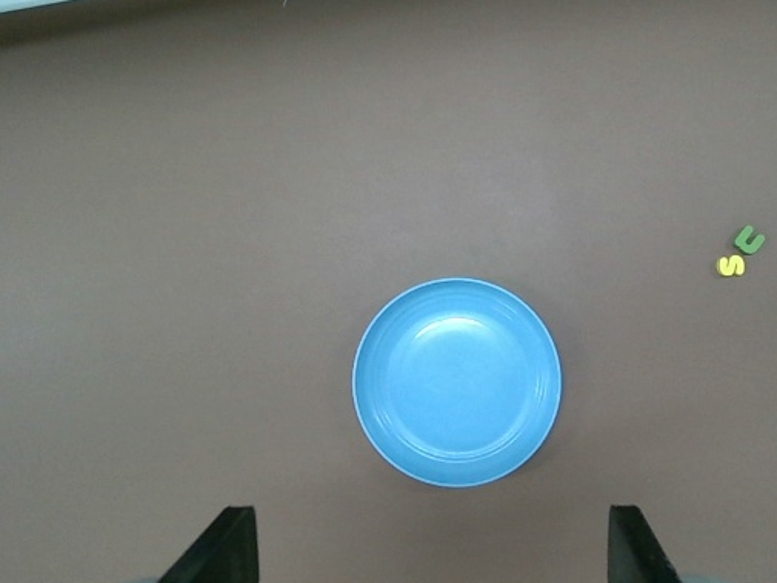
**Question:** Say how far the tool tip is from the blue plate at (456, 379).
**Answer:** Straight-line range from the fingertips to the blue plate: 16.5 inches.

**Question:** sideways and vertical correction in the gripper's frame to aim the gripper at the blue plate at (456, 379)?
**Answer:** To center the blue plate at (456, 379) on the tool axis, the gripper moves 0.2 inches to the left and 2.3 inches down.

